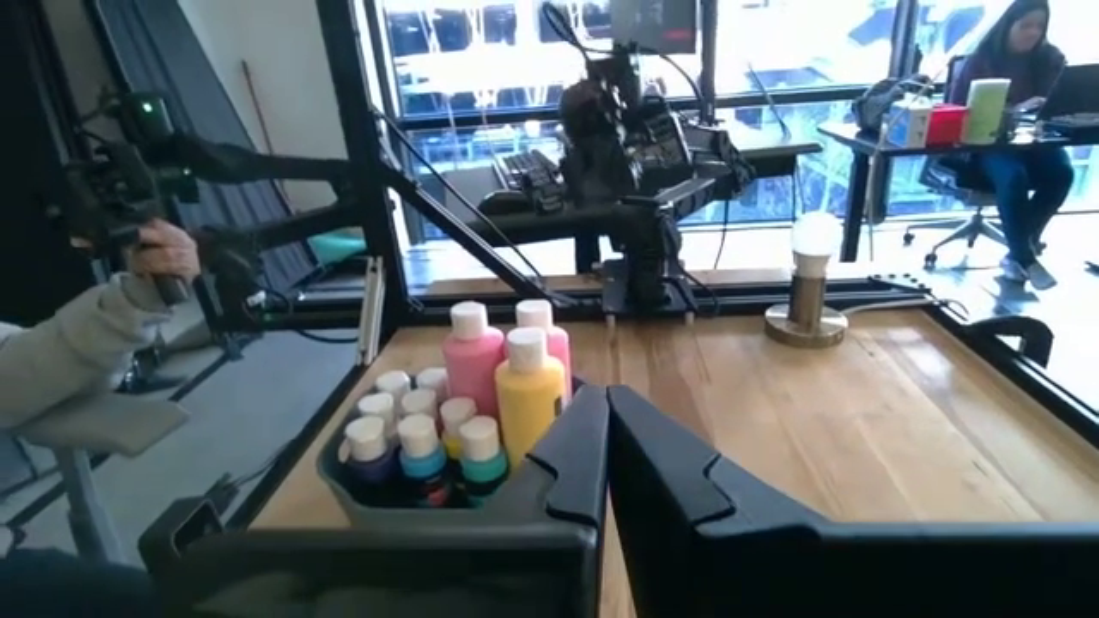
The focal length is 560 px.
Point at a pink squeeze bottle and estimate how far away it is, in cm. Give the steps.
Pixel: (473, 359)
Opposite edges: (468, 395), (481, 304)
Size in pixels = sqrt((481 - 468)^2 + (395 - 304)^2) = 92 px
Physical size: about 7.1 cm
Depth = focal length * physical size / size in pixels = 560 * 7.1 / 92 = 43.2 cm
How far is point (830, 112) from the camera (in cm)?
304.5
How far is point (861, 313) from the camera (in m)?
0.747
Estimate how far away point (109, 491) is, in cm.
168.8
